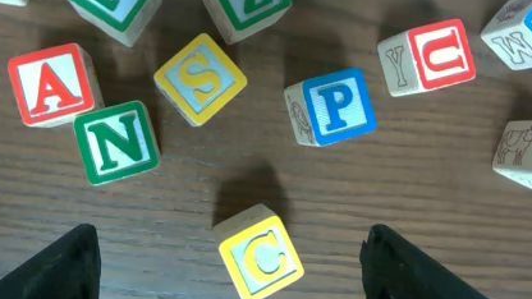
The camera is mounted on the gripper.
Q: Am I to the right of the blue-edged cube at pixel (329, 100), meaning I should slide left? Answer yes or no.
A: no
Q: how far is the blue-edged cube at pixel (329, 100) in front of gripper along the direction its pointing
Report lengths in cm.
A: It's 9.8 cm.
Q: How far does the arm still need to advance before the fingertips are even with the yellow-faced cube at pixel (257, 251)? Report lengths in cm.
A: Roughly 6.1 cm.
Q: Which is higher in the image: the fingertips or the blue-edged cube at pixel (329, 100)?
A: The blue-edged cube at pixel (329, 100) is higher in the image.
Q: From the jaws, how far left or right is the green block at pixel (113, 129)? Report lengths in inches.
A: Roughly 1.9 in to the left.
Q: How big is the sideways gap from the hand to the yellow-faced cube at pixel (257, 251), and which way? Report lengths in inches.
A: 0.5 in to the right.
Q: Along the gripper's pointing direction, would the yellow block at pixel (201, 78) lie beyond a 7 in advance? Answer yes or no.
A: no
